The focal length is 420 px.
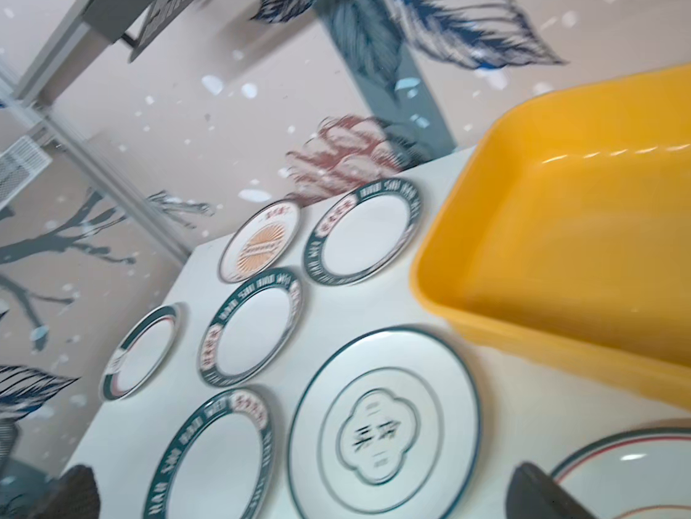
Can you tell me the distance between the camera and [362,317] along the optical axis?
0.474 metres

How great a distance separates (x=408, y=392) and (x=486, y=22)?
0.384 metres

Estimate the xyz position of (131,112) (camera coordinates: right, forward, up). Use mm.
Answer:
(-379, 690, 243)

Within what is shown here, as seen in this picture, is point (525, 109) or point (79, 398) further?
point (79, 398)

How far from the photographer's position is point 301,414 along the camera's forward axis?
425 mm

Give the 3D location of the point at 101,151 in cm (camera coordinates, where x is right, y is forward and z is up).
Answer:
(-48.9, 77.7, 20.2)

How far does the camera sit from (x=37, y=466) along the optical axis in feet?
2.122

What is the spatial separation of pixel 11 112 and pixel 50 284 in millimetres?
301

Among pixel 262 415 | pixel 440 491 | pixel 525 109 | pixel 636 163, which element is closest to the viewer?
pixel 440 491

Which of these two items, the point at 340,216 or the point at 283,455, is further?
the point at 340,216

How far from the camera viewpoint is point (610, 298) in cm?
33.1

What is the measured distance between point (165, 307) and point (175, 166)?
248 millimetres

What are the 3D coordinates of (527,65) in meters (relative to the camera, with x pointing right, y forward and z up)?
(0.206, 0.497, 0.210)

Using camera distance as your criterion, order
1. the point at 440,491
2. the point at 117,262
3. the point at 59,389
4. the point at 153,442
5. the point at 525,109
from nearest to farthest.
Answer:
the point at 440,491
the point at 525,109
the point at 153,442
the point at 59,389
the point at 117,262

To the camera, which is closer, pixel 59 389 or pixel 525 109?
pixel 525 109

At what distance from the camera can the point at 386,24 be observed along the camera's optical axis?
1.650 feet

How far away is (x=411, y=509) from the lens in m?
0.316

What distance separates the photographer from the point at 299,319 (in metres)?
0.532

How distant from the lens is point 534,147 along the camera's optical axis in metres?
0.438

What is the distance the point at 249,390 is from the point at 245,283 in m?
0.190

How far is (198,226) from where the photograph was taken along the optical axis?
861mm

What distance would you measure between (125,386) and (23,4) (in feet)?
1.915

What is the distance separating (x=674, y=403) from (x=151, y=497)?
0.491 meters
